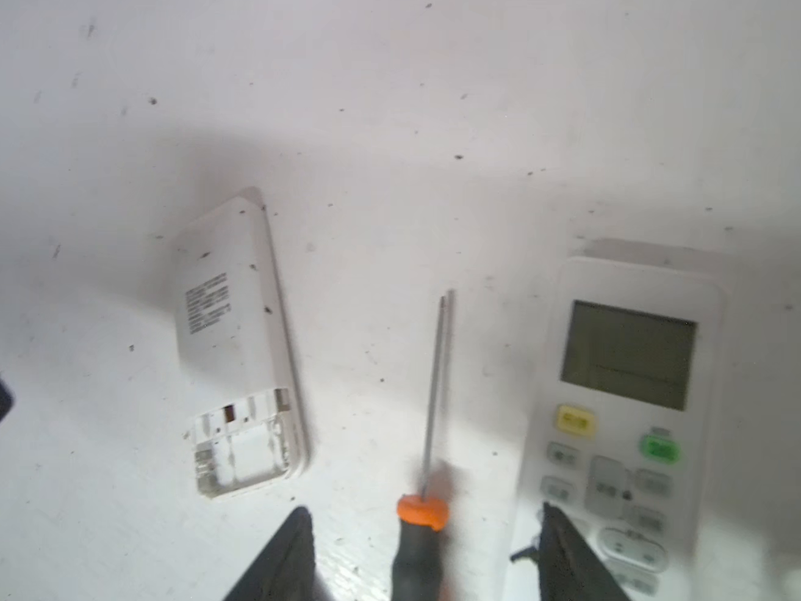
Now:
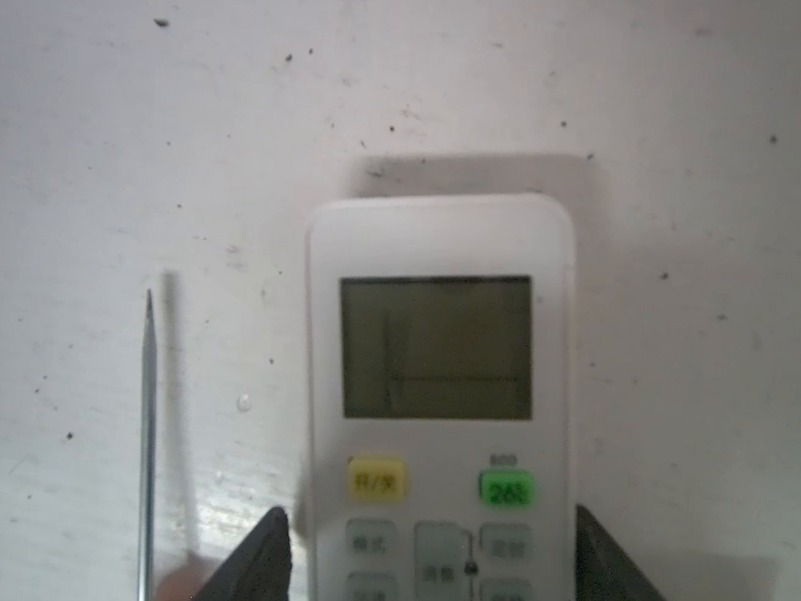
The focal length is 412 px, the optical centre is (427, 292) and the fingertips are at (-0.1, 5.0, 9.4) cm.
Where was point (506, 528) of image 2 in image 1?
[655, 474]
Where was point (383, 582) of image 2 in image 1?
[567, 486]
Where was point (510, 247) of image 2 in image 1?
[687, 303]
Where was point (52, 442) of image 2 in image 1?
[371, 383]
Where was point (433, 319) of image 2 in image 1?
[627, 336]
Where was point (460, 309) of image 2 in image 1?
[646, 333]
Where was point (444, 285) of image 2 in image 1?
[639, 317]
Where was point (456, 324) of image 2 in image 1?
[640, 339]
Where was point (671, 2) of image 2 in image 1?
[785, 136]
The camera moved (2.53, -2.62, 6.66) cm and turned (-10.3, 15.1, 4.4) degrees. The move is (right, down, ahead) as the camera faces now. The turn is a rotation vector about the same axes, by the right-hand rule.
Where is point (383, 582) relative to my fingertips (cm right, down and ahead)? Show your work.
Match in image 1: (567, 486)
Lens distortion: small
Without the rotation = (567, 486) rotated by (10.3, -15.1, -4.4) degrees = (459, 388)
Shift in y = 388 - 582 = -194 px
Pixels from centre = 388 - 292 = 96 px
Depth = (focal length * move down - pixels from centre * move ahead) / shift = (412 * (-2.62) - 96 * 6.66) / (-194) = (-1079.44 - 639.36) / (-194) = -1718.8 / (-194) = 8.9 cm
Right of the camera ~ -1.0 cm
Down from the camera ~ 5.9 cm
Offset = (right, down, depth) - fingertips = (-1.0, 5.9, 8.9) - (-0.1, 5.0, 9.4) = (-0.9, 0.9, -0.5) cm
Between the fingers? yes
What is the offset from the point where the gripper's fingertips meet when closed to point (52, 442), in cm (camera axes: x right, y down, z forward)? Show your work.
Match in image 1: (371, 383)
Lens distortion: small
Without the rotation = (371, 383) rotated by (10.3, -15.1, -4.4) degrees = (261, 319)
Shift in x = 261 - 52 = 209 px
Pixels from centre = 261 - 427 = -166 px
Depth = (focal length * move right - pixels from centre * move ahead) / shift = (412 * 2.53 - (-166) * 6.66) / 209 = (1042.36 - (-1105.56)) / 209 = 2147.92 / 209 = 10.3 cm
Right of the camera ~ -9.4 cm
Down from the camera ~ 3.5 cm
Offset = (right, down, depth) - fingertips = (-9.4, 3.5, 10.3) - (-0.1, 5.0, 9.4) = (-9.3, -1.5, 0.9) cm
Between the fingers? no
